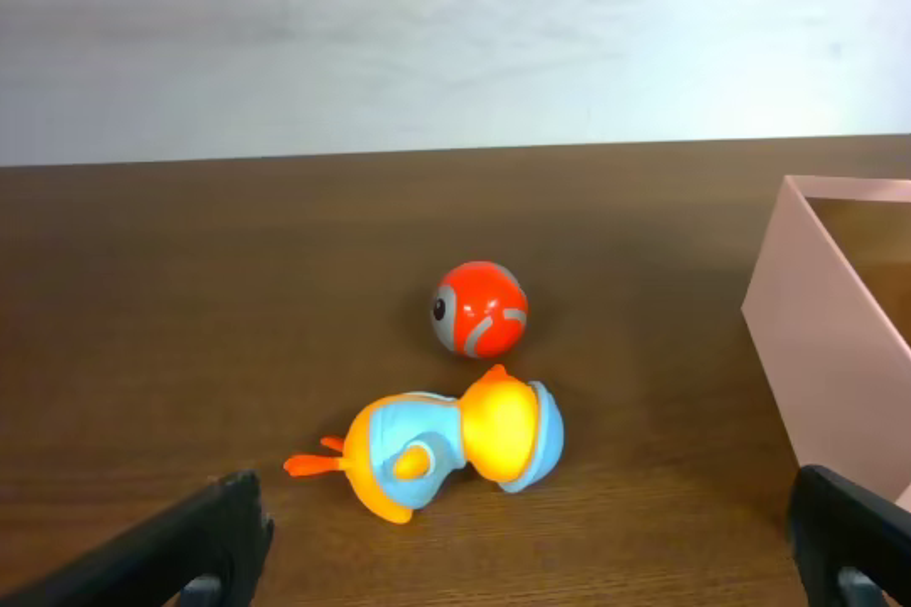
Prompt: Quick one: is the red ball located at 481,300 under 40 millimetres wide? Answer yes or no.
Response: no

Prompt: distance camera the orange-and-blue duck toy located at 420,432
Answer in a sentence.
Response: Looking through the camera, the orange-and-blue duck toy located at 420,432 is about 237 millimetres away.

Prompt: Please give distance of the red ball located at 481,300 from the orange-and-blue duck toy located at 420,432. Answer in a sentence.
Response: The estimated distance from the orange-and-blue duck toy located at 420,432 to the red ball located at 481,300 is 95 millimetres.

